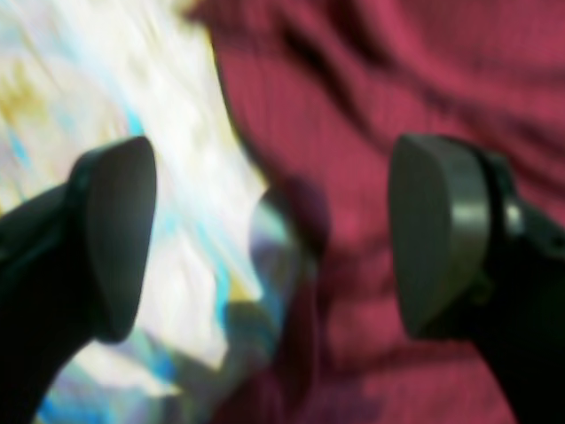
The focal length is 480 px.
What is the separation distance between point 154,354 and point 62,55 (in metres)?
0.106

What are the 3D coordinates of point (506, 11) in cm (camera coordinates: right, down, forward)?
(9.2, -8.3, 19.5)

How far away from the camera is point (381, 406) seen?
17.6 cm

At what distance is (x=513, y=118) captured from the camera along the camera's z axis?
0.628 feet

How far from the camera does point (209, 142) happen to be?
6.76 inches

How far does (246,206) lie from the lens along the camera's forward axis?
173 millimetres

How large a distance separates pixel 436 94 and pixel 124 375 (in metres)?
0.152

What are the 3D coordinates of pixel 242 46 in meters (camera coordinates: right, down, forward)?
(-0.015, -0.060, 0.174)

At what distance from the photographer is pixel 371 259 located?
0.576 feet

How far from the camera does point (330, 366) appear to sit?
172 millimetres

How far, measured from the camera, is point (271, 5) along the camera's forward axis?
6.95 inches

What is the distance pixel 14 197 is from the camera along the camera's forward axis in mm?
156

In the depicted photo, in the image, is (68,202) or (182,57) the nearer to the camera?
(68,202)

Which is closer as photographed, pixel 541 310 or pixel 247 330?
pixel 541 310

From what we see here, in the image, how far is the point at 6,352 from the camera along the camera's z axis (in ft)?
0.230

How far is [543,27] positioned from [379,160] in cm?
9.5

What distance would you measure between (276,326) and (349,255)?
36 millimetres

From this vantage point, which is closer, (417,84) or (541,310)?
(541,310)

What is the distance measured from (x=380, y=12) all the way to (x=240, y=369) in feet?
0.464

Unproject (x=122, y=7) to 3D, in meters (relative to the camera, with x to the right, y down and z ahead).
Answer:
(-0.056, -0.072, 0.169)

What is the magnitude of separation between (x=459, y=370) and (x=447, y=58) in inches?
4.74
